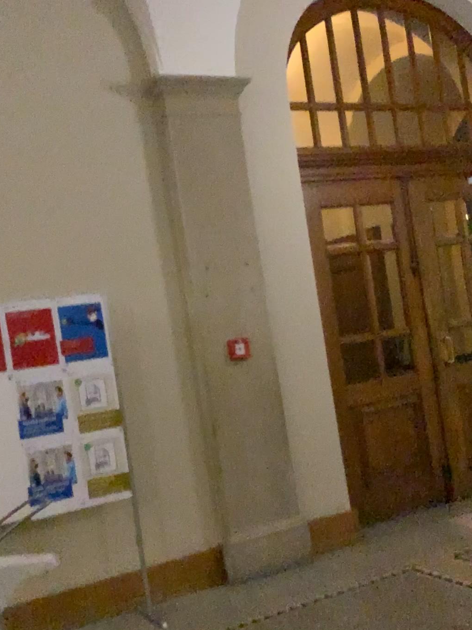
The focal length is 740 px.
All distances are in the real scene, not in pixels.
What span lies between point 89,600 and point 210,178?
2785 millimetres

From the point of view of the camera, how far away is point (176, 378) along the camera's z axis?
481cm

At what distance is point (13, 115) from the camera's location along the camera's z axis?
4504mm

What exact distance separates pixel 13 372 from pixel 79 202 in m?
1.20

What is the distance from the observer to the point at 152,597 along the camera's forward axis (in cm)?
450

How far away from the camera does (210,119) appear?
199 inches

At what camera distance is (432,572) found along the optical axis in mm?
4323

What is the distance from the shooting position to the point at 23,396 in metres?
4.08

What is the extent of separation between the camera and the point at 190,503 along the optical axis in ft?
15.7

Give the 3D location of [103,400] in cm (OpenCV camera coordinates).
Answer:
(-77, 49, 426)

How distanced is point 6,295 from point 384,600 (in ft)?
9.05

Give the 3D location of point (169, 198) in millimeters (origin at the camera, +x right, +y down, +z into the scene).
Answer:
(-441, -764, 4907)

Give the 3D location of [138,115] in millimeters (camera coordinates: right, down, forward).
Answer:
(-645, -1308, 4908)

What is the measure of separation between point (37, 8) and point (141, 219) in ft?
4.73

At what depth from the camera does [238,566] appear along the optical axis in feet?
15.5

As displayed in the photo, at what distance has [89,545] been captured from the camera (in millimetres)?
4377
